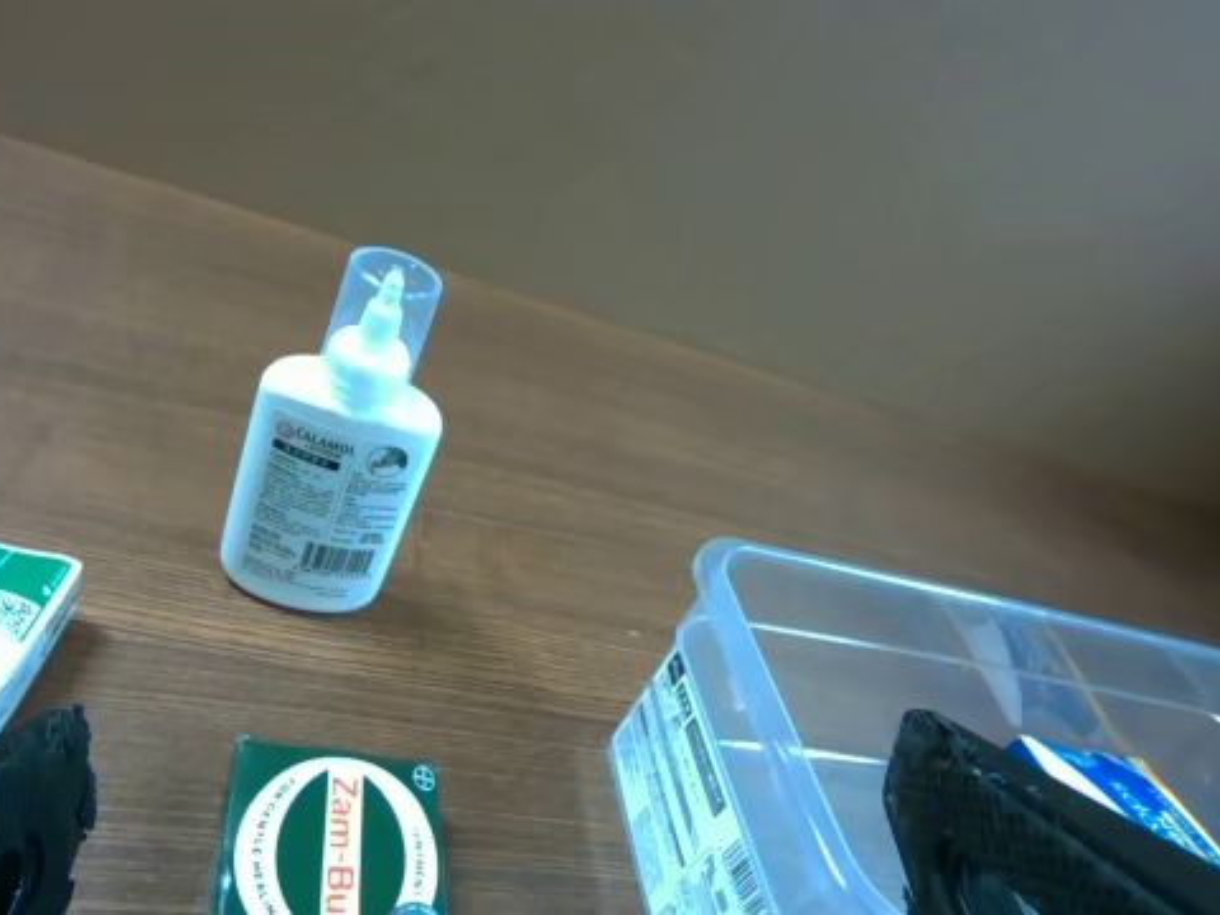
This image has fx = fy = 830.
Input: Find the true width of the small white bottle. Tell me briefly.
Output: It's about 0.060 metres across.
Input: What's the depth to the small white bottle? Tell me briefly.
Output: Approximately 0.265 metres.
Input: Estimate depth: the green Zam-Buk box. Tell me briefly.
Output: Somewhere near 0.224 metres.
